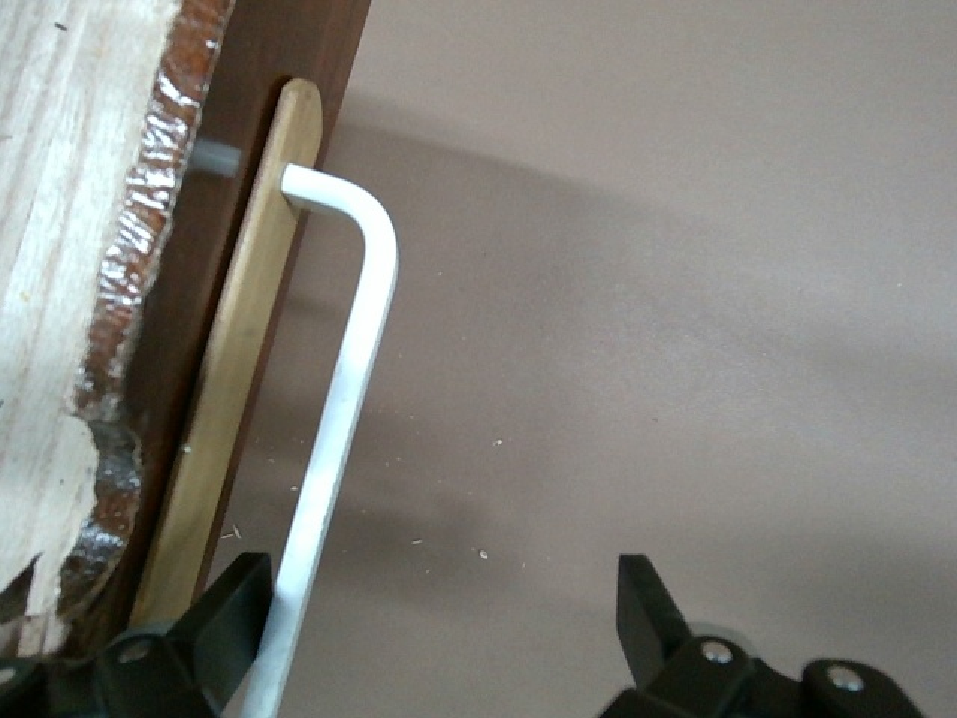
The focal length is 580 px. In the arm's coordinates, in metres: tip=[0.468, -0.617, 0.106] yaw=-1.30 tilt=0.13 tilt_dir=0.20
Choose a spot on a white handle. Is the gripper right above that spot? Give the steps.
White handle: pixel (307, 187)
Where the gripper would land: (460, 504)
Error right in the picture ≈ -0.029 m
Error up in the picture ≈ 0.102 m
Picture right, in the arm's axes = (cos(yaw), sin(yaw)) = (cos(-1.30), sin(-1.30)) = (0.267, -0.964)
Picture up, in the arm's axes = (-sin(yaw), cos(yaw)) = (0.964, 0.267)
Move = error right × picture right + error up × picture up = -0.029 × (0.267, -0.964) + 0.102 × (0.964, 0.267) = (0.091, 0.055) m
Target = tip + move = (0.468, -0.617) + (0.091, 0.055) = (0.559, -0.562) m
Distance to move = √(0.091² + 0.055²) = 0.106 m
Lined up (within 0.02 m)? 0.106 ≥ 0.02, so no
